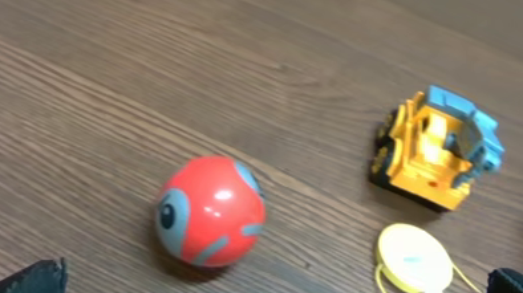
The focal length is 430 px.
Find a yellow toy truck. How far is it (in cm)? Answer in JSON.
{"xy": [440, 147], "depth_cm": 29.1}
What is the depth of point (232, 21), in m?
0.430
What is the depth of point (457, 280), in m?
0.290
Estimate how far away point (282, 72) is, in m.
0.396
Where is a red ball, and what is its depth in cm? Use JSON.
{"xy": [210, 218], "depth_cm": 20.8}
